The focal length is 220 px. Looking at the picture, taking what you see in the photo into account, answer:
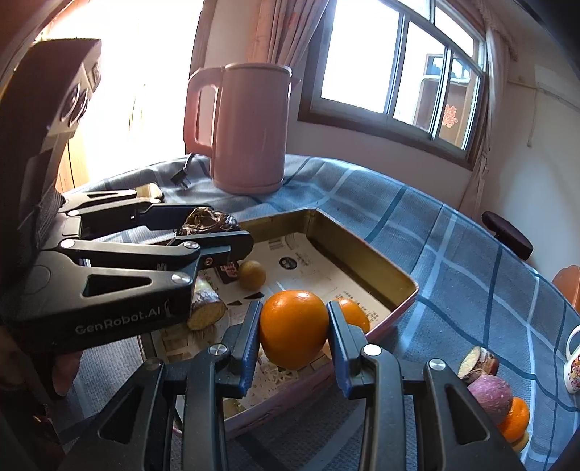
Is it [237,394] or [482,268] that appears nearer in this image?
[237,394]

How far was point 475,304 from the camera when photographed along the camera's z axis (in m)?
0.21

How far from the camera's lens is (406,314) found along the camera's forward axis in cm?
19.2

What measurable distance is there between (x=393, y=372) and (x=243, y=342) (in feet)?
0.19

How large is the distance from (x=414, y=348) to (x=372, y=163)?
1.31m

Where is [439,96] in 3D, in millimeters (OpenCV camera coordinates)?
(1121, -1170, 1118)

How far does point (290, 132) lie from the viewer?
3.296 ft

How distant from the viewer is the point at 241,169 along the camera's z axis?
1.134ft

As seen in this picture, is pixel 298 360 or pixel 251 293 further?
pixel 251 293

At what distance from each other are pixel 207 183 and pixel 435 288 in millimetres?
400

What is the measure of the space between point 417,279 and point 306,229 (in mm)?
146

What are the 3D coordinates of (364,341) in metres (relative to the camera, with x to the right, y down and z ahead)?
(0.029, 0.038, 0.082)

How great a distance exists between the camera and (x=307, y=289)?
0.676ft

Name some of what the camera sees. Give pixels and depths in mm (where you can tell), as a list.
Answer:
- orange (294, 328): 92 mm
- small yellowish round fruit (252, 274): 190 mm
- purple sweet potato (489, 395)

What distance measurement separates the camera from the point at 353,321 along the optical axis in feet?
0.45

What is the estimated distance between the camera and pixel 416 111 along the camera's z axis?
1198mm

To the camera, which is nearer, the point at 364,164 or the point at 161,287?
the point at 161,287

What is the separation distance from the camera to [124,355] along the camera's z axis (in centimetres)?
11.4
